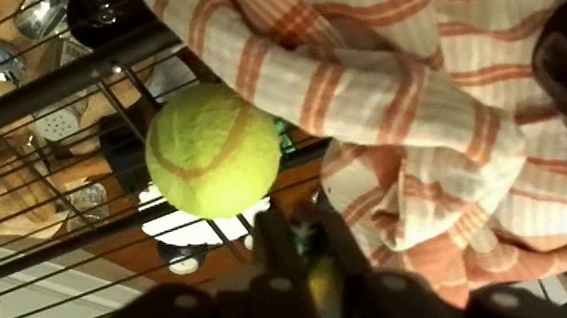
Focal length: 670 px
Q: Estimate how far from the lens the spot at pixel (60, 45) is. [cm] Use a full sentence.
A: The camera is separated from the spot at pixel (60, 45) by 62.1cm.
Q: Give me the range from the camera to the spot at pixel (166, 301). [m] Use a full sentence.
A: Along the camera's viewing axis, the spot at pixel (166, 301) is 0.117m out.
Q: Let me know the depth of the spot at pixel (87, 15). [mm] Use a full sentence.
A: The distance from the camera to the spot at pixel (87, 15) is 605mm.
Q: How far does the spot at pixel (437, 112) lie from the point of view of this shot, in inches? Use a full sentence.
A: The depth of the spot at pixel (437, 112) is 9.2in.
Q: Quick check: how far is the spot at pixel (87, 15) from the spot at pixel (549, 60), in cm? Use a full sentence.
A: The distance from the spot at pixel (87, 15) to the spot at pixel (549, 60) is 44.6cm.
